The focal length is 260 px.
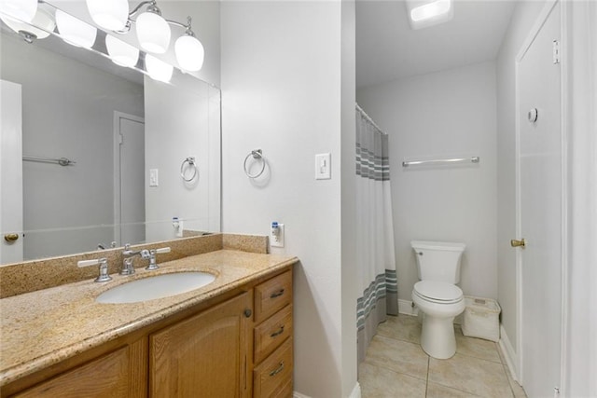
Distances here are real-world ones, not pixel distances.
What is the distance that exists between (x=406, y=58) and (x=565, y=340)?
7.48ft

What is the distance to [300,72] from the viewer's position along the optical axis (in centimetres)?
138

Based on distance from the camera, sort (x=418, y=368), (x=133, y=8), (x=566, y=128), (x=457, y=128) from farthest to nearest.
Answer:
(x=457, y=128)
(x=418, y=368)
(x=133, y=8)
(x=566, y=128)

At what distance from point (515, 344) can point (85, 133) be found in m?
2.72

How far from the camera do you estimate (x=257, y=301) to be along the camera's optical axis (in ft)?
3.66

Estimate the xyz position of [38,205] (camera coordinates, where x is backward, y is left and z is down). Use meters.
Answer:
(-0.98, 0.98, 0.02)

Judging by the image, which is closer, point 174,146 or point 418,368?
point 174,146

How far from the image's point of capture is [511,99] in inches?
71.7

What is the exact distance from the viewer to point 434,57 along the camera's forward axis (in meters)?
2.34

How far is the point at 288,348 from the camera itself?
133 centimetres

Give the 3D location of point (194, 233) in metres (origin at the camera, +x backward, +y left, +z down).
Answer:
(-1.53, 0.61, 0.20)

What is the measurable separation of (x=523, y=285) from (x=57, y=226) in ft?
7.82

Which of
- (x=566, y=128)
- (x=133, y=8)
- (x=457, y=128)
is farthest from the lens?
(x=457, y=128)

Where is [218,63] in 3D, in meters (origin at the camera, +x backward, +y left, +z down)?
(-1.67, 0.52, -0.88)

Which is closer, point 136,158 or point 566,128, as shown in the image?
point 566,128

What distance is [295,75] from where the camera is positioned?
1396 mm

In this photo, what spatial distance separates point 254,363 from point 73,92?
53.8 inches

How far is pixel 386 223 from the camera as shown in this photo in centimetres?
248

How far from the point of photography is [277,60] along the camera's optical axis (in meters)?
1.46

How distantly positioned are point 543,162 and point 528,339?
1.00m

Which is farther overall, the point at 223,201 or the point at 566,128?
the point at 223,201

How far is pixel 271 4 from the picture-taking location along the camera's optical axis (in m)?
1.47

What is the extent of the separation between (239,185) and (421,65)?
215 cm
